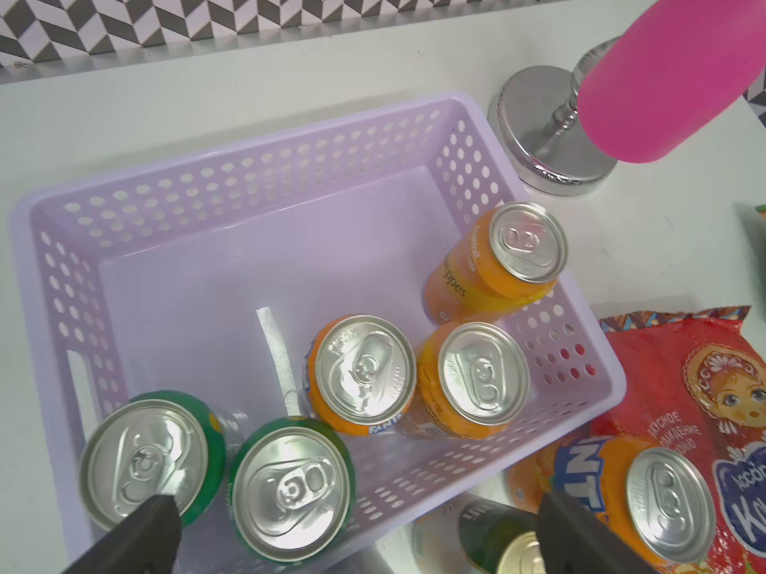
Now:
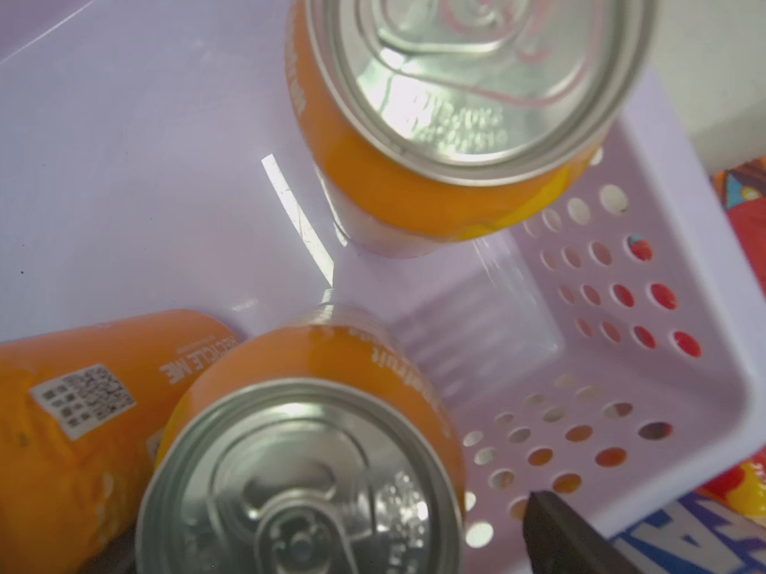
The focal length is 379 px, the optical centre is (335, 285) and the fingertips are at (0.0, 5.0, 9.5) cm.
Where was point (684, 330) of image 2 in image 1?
[589, 363]
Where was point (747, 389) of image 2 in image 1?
[611, 384]
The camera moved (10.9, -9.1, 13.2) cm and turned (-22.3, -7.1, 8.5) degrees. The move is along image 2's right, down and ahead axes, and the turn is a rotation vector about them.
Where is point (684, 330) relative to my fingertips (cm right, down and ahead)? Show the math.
Match in image 1: (589, 363)
Lens distortion: small
Without the rotation = (589, 363) rotated by (22.3, 7.1, -8.5) degrees = (667, 167)
Parallax in y = 167 - 330 = -163 px
Pixels from centre = 167 - 285 = -118 px
Depth = (focal length · move down - pixels from centre · move ahead) / parallax = (379 · (-9.1) - (-118) · 13.2) / (-163) = (-3448.9 - (-1557.6)) / (-163) = -1891.3 / (-163) = 11.6 cm
Right of the camera ≈ 10.7 cm
Down from the camera ≈ 1.2 cm
Offset = (right, down, depth) - fingertips = (10.7, 1.2, 11.6) - (0.0, 5.0, 9.5) = (10.7, -3.8, 2.1) cm
Between the fingers? no
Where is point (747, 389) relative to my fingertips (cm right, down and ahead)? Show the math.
Match in image 1: (611, 384)
Lens distortion: small
Without the rotation = (611, 384) rotated by (22.3, 7.1, -8.5) degrees = (691, 187)
Parallax in y = 187 - 389 = -202 px
Pixels from centre = 187 - 285 = -98 px
Depth = (focal length · move down - pixels from centre · move ahead) / parallax = (379 · (-9.1) - (-98) · 13.2) / (-202) = (-3448.9 - (-1293.6)) / (-202) = -2155.3 / (-202) = 10.7 cm
Right of the camera ≈ 11.7 cm
Down from the camera ≈ 2.7 cm
Offset = (right, down, depth) - fingertips = (11.7, 2.7, 10.7) - (0.0, 5.0, 9.5) = (11.7, -2.3, 1.2) cm
Between the fingers? no
